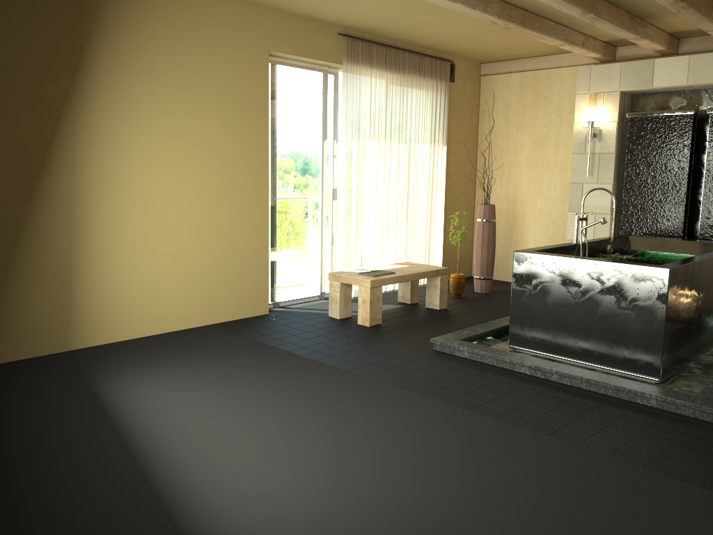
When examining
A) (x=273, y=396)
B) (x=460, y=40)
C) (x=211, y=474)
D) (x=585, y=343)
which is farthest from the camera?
(x=460, y=40)

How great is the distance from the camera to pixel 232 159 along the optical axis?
5174mm

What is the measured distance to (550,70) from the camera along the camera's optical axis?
700 cm

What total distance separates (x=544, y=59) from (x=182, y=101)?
4.28m

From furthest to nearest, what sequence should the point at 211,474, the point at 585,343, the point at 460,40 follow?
1. the point at 460,40
2. the point at 585,343
3. the point at 211,474

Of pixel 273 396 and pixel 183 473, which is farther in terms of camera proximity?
pixel 273 396

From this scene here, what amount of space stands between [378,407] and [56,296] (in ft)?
7.92

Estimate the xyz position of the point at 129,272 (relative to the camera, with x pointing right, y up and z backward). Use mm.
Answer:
(-1699, -104, -4627)

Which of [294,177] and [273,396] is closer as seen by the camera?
[273,396]

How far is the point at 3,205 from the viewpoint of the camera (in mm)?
3965

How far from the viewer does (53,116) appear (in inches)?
162

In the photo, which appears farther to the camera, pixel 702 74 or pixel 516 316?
pixel 702 74

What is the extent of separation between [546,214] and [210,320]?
4.10 metres

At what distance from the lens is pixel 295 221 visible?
235 inches

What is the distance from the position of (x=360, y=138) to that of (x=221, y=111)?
1.62m

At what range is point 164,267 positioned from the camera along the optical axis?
4827 mm

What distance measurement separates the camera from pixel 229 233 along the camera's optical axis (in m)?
5.23

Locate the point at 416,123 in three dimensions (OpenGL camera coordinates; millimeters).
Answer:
(661, 1475, -6775)

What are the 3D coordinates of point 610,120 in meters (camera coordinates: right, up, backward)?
(2.57, 1.40, -6.26)

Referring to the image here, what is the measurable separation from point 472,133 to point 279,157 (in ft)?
9.64

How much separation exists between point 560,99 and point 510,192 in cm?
120

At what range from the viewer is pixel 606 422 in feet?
10.7

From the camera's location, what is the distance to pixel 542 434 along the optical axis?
311 cm
